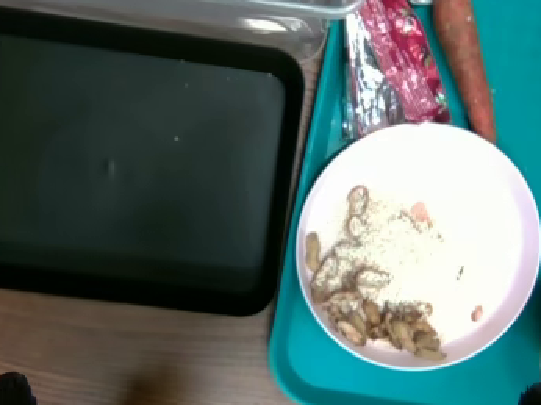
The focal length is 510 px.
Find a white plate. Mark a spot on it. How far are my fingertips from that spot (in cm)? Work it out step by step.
Where the fingertips would meet: pixel (273, 403), depth ≈ 9.5 cm
White plate: pixel (427, 161), depth ≈ 38.2 cm
Ahead = object depth - fingertip depth = 38.2 - 9.5 = 28.7 cm
Right of the fingertips ≈ 11.3 cm
Down from the fingertips ≈ -8.0 cm
Distance = √(ahead² + right² + down²) = √(28.7² + 11.3² + (-8.0)²) = 31.9 cm
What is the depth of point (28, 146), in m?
0.373
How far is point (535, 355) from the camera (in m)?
0.414
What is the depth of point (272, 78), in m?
0.378
